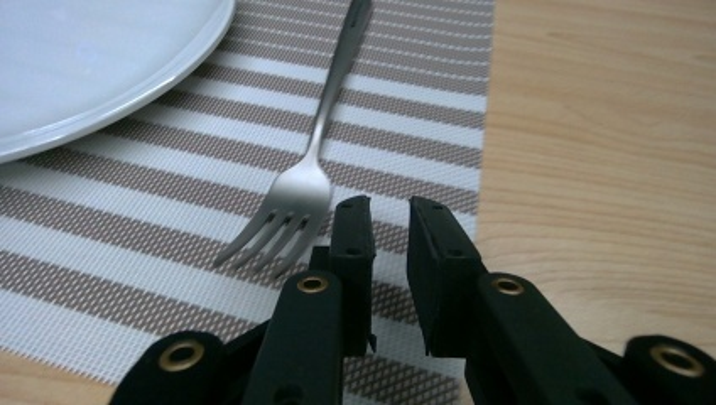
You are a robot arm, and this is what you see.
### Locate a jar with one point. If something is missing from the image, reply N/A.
N/A

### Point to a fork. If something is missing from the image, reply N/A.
[304, 183]

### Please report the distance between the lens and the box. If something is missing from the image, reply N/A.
N/A

